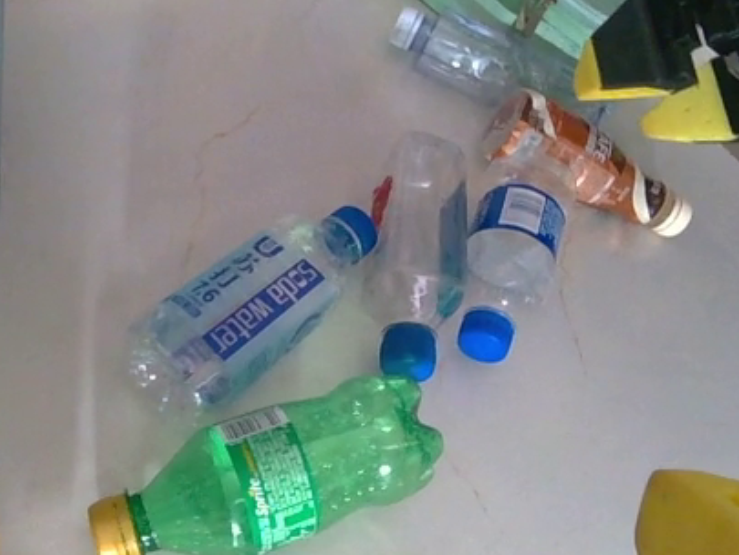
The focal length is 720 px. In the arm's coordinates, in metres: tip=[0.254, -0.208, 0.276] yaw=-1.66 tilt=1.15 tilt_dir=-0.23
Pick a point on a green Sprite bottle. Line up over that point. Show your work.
Green Sprite bottle: at (285, 477)
Spot straight below the gripper: below the picture
Error right in the picture ≈ 0.047 m
Error up in the picture ≈ 0.083 m
Picture right, in the arm's axes = (cos(yaw), sin(yaw)) = (cos(-1.66), sin(-1.66)) = (-0.089, -0.996)
Picture up, in the arm's axes = (-sin(yaw), cos(yaw)) = (0.996, -0.089)
Move = error right × picture right + error up × picture up = 0.047 × (-0.089, -0.996) + 0.083 × (0.996, -0.089) = (0.078, -0.054) m
New position = tip + move = (0.254, -0.208) + (0.078, -0.054) = (0.332, -0.262) m
Distance to move = √(0.078² + (-0.054)²) = 0.095 m
Lined up before the move (within 0.02 m)? 0.095 ≥ 0.02, so no
